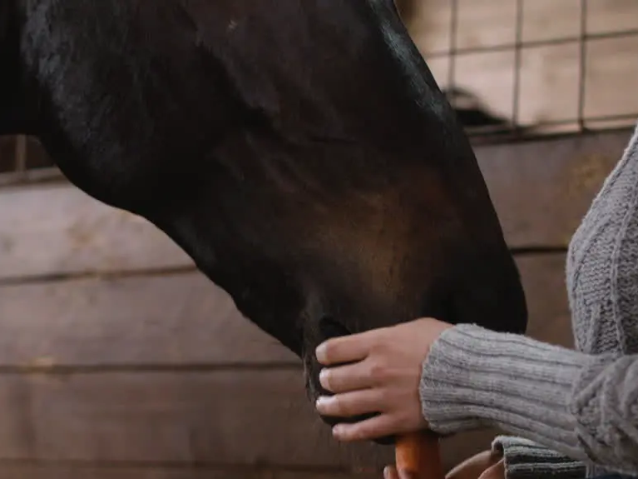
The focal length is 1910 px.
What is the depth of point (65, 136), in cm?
194.6
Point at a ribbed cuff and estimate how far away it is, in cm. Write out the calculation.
Location: (502, 386)
Edges: (423, 367), (568, 401)
Span in the image = sqrt((568 - 423)**2 + (401 - 367)**2) = 149 px
Actual span ~ 10.5 cm
Depth = focal length * actual span / span in the image = 1910 * 10.5 / 149 = 134.6 cm
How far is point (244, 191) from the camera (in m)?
1.868
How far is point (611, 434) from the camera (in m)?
1.266
